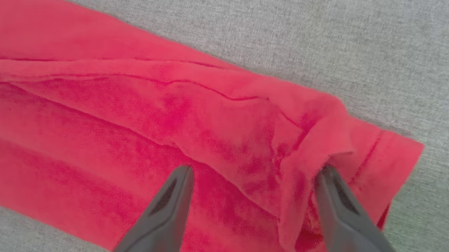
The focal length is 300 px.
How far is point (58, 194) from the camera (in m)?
0.163
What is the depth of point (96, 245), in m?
0.167
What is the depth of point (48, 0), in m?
0.176
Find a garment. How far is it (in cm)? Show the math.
Pixel: (51, 108)
Edge pixels: (70, 232), (145, 31)
Apparent span = √((145 - 70)² + (232 - 31)²) = 215 px
Real span ≈ 11.7 cm
Distance = focal length × real span / apparent span = 300 × 11.7 / 215 = 16.3 cm
